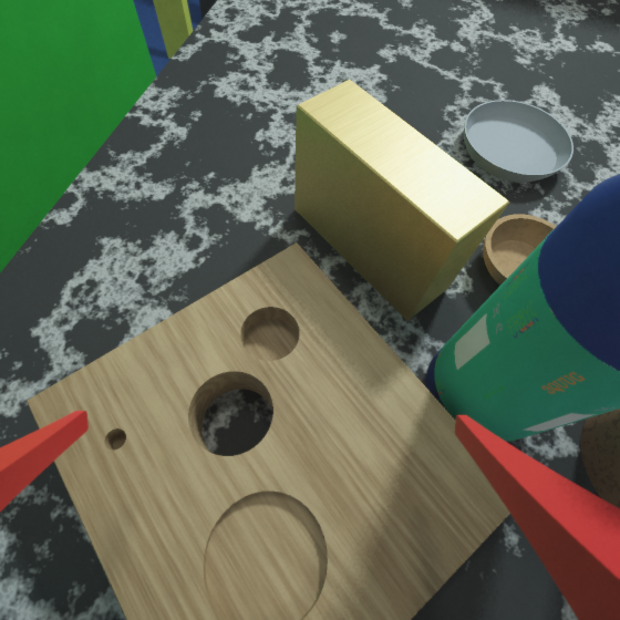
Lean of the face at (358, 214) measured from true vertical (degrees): 0
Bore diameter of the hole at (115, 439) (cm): 0.9
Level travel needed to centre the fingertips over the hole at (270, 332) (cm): 5.5
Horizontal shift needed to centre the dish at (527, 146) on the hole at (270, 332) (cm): 24.6
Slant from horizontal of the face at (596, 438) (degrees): 88
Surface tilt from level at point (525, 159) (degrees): 0
